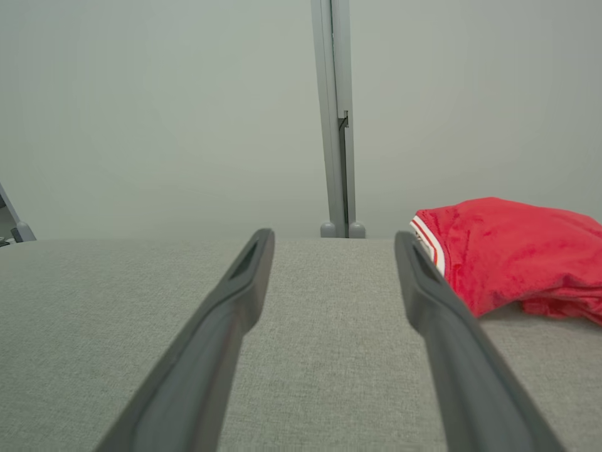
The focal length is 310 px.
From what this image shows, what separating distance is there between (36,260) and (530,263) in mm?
655

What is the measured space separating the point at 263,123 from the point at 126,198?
453mm

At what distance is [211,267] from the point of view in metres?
0.41

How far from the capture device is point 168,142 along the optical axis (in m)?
0.77

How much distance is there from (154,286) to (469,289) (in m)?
0.35

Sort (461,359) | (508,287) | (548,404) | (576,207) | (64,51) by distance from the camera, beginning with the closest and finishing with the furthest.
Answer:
(461,359) < (548,404) < (508,287) < (576,207) < (64,51)

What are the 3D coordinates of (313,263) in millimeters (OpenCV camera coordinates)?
(16, 47, 393)

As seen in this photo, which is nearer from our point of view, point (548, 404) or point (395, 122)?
point (548, 404)

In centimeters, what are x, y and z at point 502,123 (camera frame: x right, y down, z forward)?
(40.1, -20.5, 56.2)

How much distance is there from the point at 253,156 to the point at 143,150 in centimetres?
28.3

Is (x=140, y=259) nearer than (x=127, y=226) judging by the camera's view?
Yes

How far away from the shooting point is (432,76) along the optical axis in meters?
0.56

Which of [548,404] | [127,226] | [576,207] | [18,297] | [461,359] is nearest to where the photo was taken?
[461,359]

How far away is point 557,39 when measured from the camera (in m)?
0.48

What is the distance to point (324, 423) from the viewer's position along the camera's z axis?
207 millimetres

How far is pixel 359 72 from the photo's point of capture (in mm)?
591

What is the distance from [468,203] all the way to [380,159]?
32.5 centimetres

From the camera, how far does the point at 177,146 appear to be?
0.77m

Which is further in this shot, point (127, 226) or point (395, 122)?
point (127, 226)

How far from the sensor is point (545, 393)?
197 millimetres

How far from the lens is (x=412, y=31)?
535mm

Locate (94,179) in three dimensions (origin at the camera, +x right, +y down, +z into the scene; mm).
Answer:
(-548, -126, 876)

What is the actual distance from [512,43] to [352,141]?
345mm
